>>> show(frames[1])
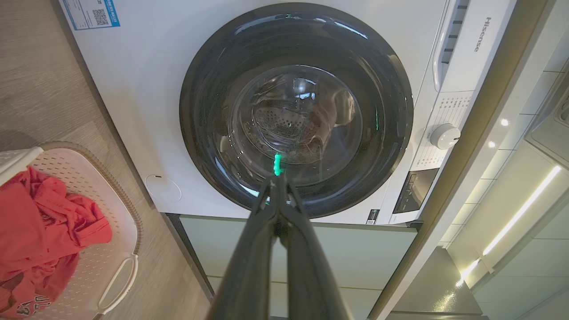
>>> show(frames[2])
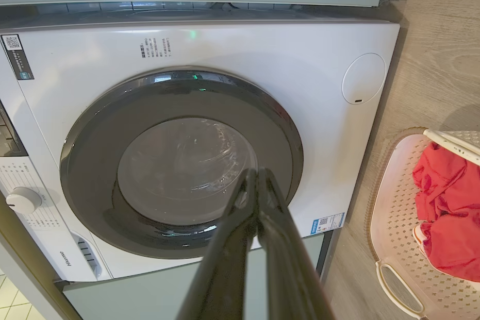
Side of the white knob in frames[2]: left.
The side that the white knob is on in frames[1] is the right.
